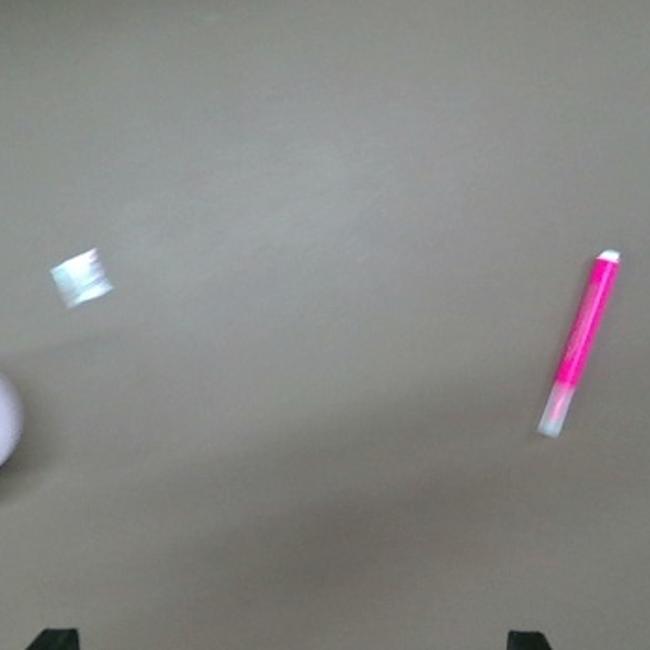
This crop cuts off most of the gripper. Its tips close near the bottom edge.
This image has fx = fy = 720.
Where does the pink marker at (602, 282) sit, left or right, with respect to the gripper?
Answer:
right
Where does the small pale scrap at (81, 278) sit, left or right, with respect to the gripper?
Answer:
left
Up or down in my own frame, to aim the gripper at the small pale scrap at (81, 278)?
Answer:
up
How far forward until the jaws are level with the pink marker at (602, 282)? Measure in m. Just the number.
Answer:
0.341
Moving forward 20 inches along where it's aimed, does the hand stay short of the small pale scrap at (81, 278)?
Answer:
no
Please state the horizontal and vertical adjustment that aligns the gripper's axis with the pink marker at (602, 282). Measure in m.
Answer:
0.189 to the right / 0.097 up
